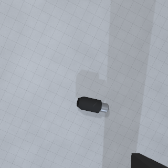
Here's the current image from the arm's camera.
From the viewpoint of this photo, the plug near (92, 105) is 0.270 metres away.
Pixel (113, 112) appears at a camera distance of 0.301 metres.
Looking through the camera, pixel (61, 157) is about 0.281 metres away.
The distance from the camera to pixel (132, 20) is 0.303 metres.
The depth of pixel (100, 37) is 0.290 metres.
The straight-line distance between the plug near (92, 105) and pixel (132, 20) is 0.144 metres.
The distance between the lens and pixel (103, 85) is 0.295 metres.
